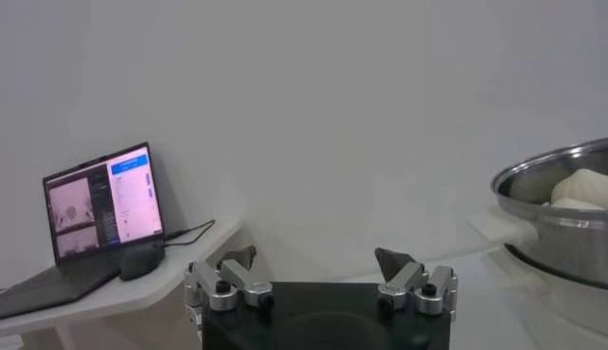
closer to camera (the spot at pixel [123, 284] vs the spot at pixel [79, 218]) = the spot at pixel [123, 284]
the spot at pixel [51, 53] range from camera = 80.2 centimetres
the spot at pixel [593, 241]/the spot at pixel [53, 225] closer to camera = the spot at pixel [593, 241]
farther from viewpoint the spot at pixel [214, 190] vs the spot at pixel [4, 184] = the spot at pixel [4, 184]
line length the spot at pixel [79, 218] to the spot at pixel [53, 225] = 9.6 centimetres
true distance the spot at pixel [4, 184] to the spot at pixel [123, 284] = 70.4 centimetres
